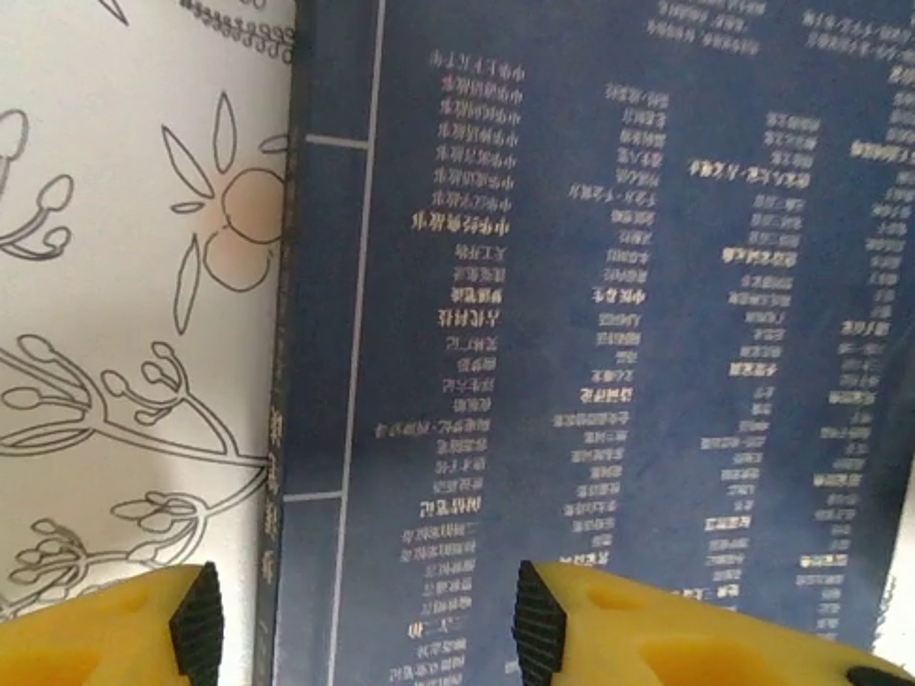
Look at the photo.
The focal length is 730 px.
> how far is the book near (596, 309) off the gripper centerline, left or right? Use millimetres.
Measured left/right from the fingertips, the book near (596, 309) sits 37 mm to the right.
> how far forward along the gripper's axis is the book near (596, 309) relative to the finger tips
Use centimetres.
The book near (596, 309) lies ahead of the gripper tips, along the gripper axis, by 3.8 cm.
